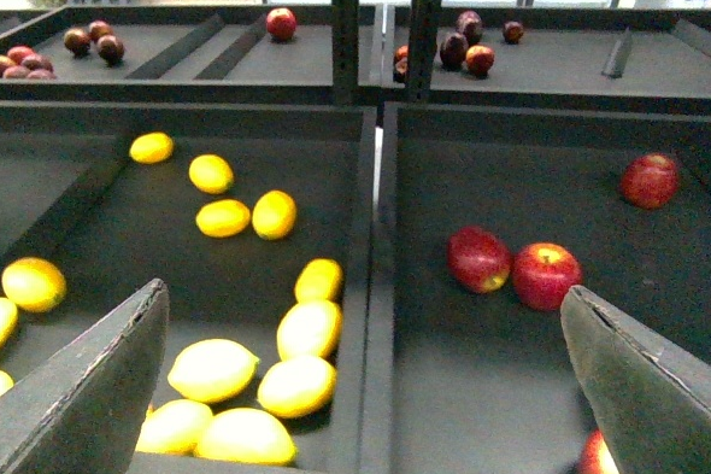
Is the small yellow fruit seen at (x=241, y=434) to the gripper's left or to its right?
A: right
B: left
B
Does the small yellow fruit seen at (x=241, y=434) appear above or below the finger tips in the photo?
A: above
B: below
B
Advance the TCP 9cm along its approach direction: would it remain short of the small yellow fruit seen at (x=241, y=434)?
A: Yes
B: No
A
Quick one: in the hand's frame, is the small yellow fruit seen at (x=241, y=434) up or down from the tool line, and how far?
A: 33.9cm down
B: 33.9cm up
A
